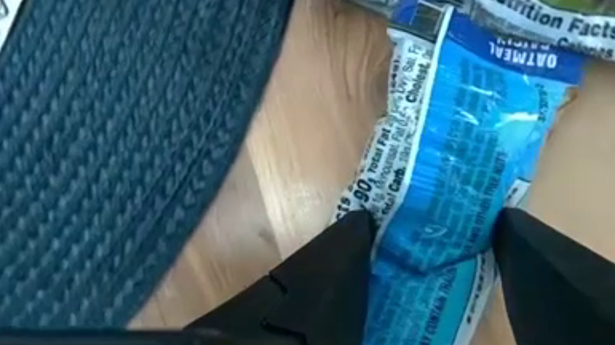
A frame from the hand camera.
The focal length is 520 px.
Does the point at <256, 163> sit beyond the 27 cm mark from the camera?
No.

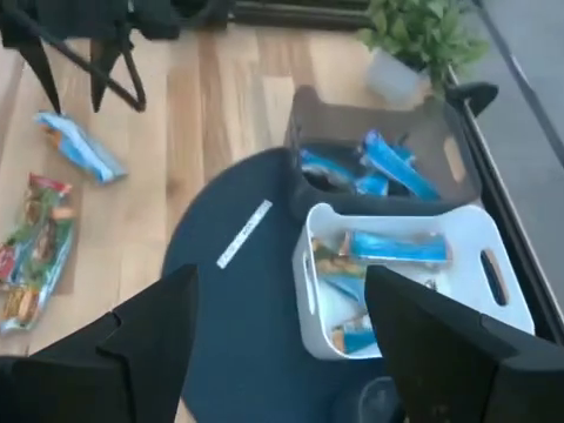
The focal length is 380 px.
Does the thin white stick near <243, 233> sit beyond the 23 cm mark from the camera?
Yes.

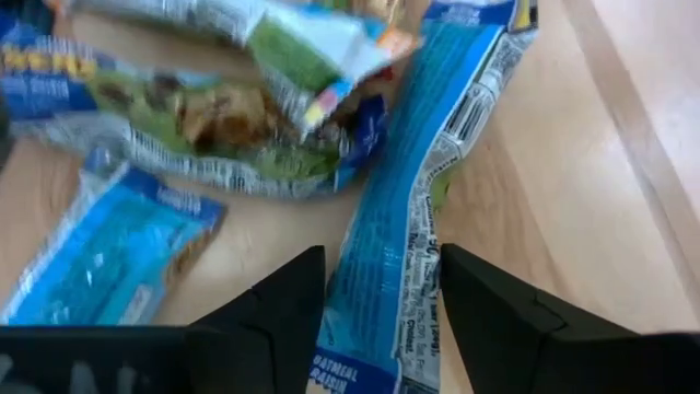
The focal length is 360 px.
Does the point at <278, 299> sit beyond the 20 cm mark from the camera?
No.

